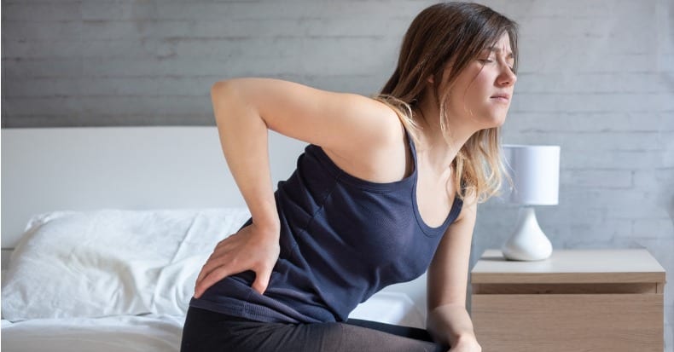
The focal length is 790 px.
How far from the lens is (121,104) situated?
334cm

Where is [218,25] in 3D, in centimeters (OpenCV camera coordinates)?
(-49, -62, 328)

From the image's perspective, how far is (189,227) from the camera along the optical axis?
2775mm

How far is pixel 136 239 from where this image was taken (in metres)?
2.70

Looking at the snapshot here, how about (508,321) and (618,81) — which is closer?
(508,321)

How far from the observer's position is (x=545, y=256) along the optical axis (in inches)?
109

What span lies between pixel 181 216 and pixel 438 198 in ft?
5.19

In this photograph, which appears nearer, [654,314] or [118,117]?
[654,314]

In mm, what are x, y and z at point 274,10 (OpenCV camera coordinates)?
(-257, -678, 3254)

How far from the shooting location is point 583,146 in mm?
3156

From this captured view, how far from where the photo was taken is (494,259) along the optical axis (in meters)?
2.83

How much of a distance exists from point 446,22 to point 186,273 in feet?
4.48

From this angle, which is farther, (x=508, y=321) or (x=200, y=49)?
(x=200, y=49)

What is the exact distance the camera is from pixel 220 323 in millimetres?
1260

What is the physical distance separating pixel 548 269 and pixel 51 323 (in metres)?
1.53

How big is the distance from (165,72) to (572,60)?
5.44ft

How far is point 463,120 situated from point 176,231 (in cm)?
157

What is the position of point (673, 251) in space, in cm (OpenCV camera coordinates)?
(133, 30, 314)

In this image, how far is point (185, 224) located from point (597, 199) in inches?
63.4

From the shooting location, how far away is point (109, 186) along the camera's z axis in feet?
10.3

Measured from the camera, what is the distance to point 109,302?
2393 millimetres
